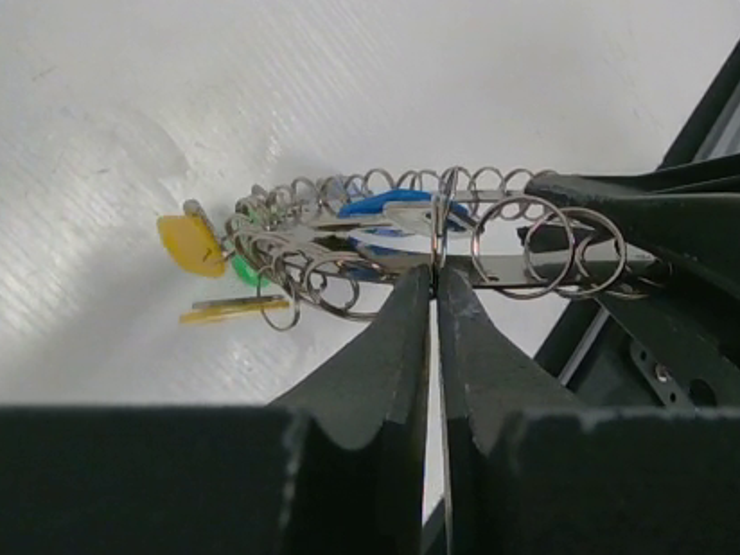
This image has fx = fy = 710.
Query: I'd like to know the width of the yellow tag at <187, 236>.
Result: 0.7 in
